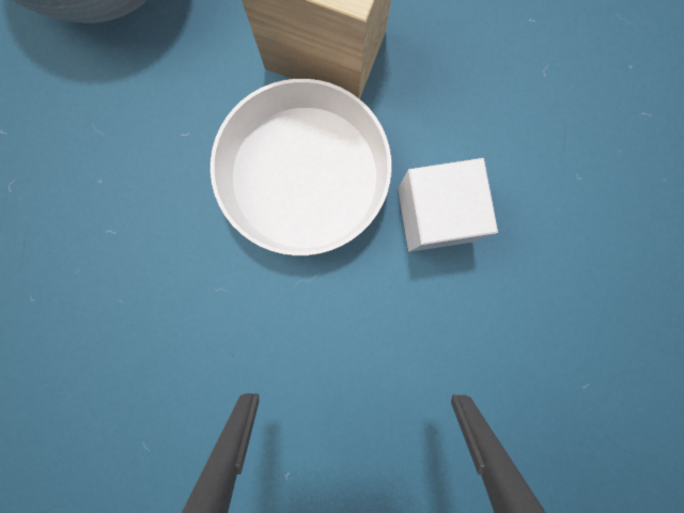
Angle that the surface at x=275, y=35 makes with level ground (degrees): 90 deg
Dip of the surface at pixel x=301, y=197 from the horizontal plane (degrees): 0 deg
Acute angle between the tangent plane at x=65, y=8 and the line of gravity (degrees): 7 deg
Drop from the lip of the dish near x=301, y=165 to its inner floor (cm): 2 centimeters
